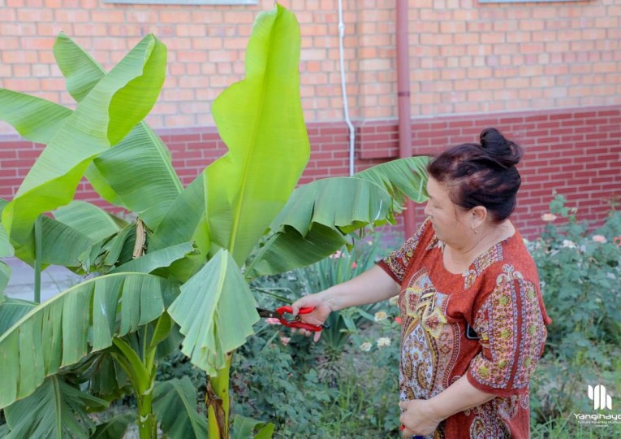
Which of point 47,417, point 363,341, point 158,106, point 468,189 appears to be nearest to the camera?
point 468,189

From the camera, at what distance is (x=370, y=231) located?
313 centimetres

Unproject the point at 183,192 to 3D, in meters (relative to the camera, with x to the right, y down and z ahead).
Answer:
(-0.51, -0.11, 2.85)

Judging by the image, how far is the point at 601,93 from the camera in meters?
8.04

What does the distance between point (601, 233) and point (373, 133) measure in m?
2.53

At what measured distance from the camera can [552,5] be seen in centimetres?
773

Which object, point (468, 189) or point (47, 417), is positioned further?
point (47, 417)

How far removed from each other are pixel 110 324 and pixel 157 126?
14.8 ft

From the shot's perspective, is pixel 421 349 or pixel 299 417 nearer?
pixel 421 349

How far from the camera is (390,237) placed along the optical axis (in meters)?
7.28

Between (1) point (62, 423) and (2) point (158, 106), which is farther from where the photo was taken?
(2) point (158, 106)

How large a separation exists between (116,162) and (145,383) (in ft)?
2.99

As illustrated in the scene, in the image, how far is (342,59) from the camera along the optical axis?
281 inches

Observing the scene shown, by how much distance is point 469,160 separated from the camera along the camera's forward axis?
89.9 inches

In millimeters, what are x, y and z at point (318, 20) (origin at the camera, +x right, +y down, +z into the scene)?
(81, -1971, 7062)

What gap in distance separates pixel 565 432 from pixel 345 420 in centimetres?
123

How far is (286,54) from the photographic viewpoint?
240 cm

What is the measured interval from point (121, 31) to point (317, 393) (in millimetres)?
4205

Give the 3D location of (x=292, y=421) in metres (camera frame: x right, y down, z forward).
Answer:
(-0.09, 1.07, 3.76)

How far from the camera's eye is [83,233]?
319 centimetres

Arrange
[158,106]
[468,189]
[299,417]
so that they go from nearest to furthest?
[468,189], [299,417], [158,106]

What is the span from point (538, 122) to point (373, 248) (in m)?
3.38

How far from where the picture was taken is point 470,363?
7.69ft
